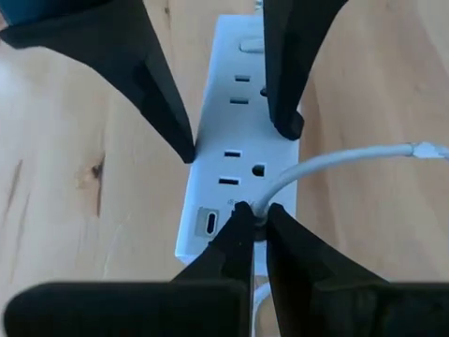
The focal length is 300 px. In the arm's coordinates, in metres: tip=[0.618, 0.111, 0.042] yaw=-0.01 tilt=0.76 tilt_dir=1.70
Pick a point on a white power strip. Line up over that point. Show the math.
White power strip: pixel (246, 153)
Where the gripper would land: (264, 238)
Offset right in the image ≈ -0.005 m
Offset up in the image ≈ 0.027 m
Image right, in the arm's axes = (cos(yaw), sin(yaw)) = (cos(-0.01), sin(-0.01)) = (1.000, -0.010)
Image up, in the arm's axes = (-sin(yaw), cos(yaw)) = (0.010, 1.000)
Move = offset right * image right + offset up * image up = -0.005 * (1.000, -0.010) + 0.027 * (0.010, 1.000) = (-0.005, 0.027) m
Goal = tip + move = (0.618, 0.111) + (-0.005, 0.027) = (0.613, 0.138) m
Length of the move = sqrt((-0.005)^2 + 0.027^2) = 0.027 m
Already lined up (within 0.02 m)? 0.027 >= 0.02, so no
